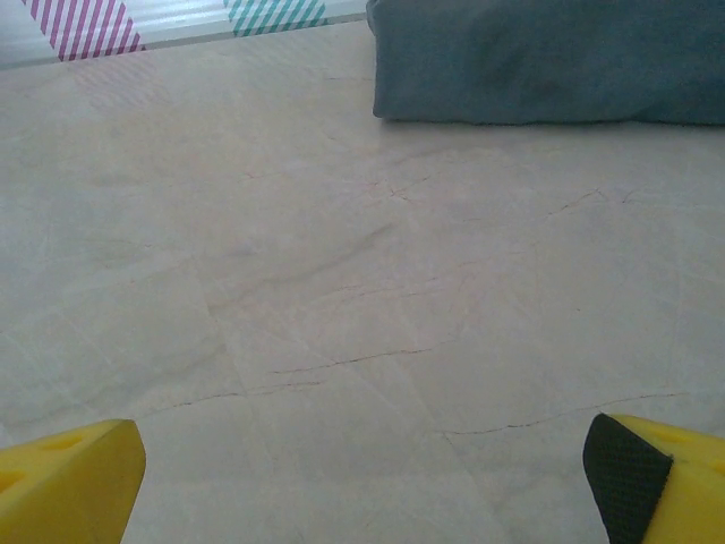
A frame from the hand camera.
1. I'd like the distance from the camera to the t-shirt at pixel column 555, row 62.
Roughly 22.8 centimeters from the viewpoint.
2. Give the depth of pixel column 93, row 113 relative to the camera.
Looks like 33.1 centimeters.
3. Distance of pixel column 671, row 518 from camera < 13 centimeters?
Yes.
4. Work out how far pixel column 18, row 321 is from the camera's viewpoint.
21.1 centimeters, roughly.
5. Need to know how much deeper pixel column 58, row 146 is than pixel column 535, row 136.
6.3 centimeters, approximately.
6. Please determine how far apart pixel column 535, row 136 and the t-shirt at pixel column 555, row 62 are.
About 3.7 centimeters.
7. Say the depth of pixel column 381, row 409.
It's roughly 16.1 centimeters from the lens.
